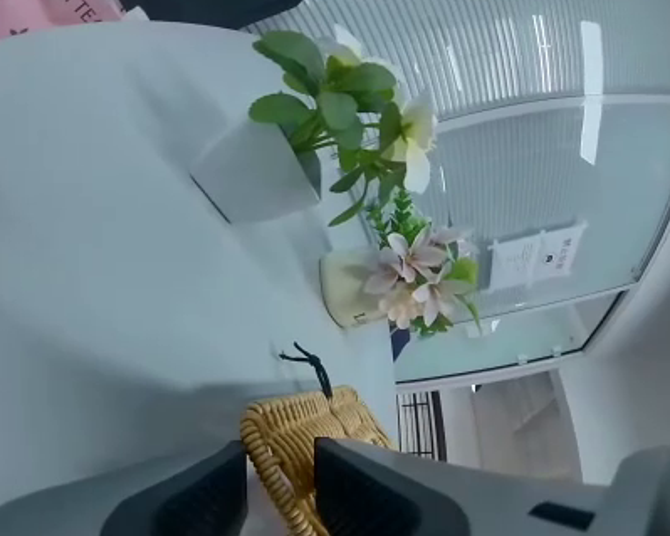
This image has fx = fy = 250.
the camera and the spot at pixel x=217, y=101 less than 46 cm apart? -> Yes
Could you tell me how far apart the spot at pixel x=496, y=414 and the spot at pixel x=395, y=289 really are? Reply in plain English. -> Estimated: 568.1 cm.
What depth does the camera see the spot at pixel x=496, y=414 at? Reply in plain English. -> It's roughly 418.7 cm from the lens.
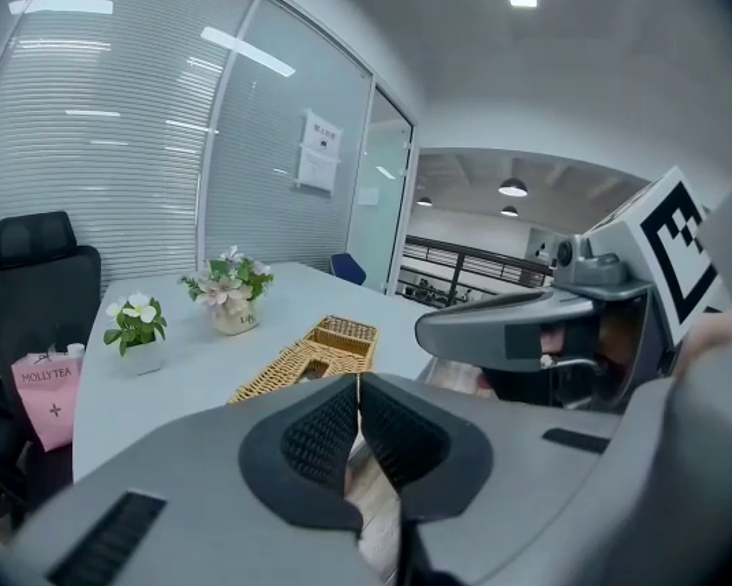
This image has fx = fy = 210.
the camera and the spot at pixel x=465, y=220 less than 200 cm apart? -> No
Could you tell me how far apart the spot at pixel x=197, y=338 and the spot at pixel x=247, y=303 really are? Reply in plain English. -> Estimated: 15.0 cm.
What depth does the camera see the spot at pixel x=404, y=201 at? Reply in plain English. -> It's roughly 224.8 cm from the lens.
